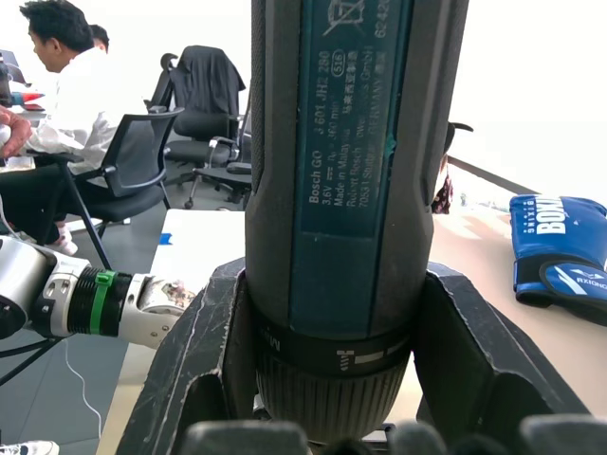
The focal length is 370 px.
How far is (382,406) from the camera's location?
0.275 ft

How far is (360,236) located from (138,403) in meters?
0.04

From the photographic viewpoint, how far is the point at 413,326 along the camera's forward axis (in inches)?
3.03

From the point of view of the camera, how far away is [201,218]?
2.184ft

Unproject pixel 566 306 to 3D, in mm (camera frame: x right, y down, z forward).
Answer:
(367, 116, 513)

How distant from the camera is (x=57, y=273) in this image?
0.31 meters

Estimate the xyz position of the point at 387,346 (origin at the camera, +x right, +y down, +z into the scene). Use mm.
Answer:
(16, 24, 73)

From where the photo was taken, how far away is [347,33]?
0.06m

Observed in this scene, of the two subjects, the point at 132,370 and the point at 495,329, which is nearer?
the point at 495,329

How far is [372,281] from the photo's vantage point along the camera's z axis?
0.07 metres

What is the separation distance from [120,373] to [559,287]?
55.1cm

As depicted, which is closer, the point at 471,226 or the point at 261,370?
the point at 261,370

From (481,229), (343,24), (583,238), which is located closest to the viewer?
(343,24)

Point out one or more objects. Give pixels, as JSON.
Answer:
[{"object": "person", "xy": [83, 100]}]

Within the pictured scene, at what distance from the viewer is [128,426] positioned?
5.1 cm

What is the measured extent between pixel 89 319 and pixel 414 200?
329mm

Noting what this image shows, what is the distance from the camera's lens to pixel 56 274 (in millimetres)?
310
